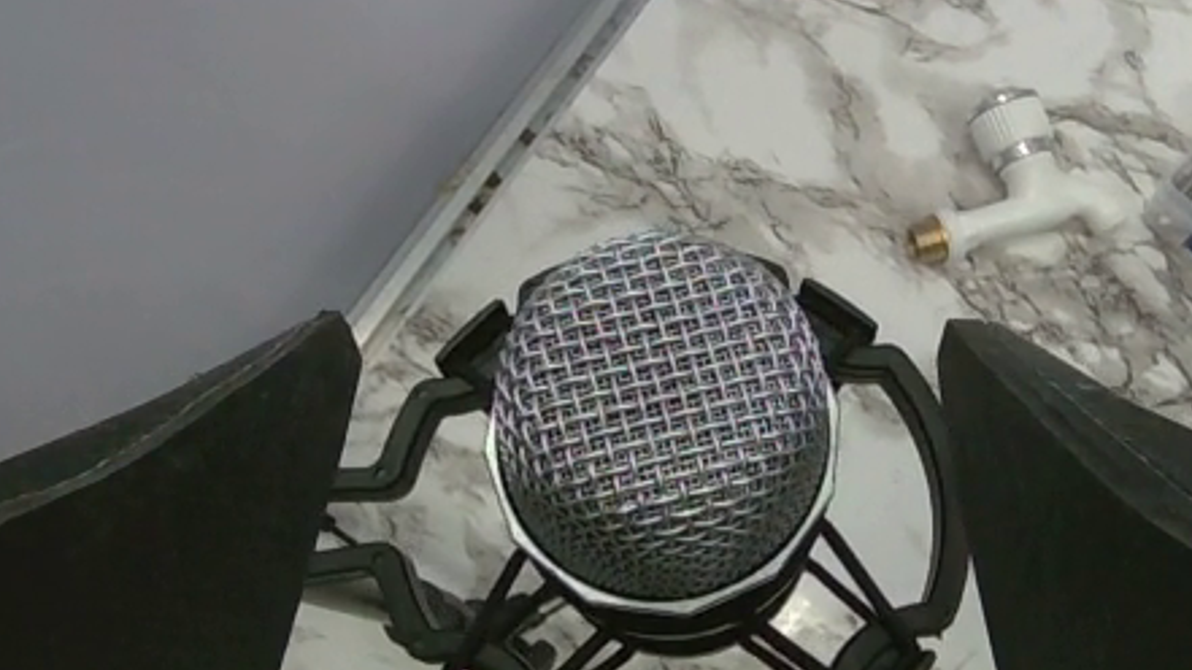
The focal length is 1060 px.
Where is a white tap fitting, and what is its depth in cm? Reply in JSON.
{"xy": [1006, 128], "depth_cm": 52.5}
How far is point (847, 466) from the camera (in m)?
0.486
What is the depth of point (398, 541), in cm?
47.3
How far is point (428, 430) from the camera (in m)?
0.193
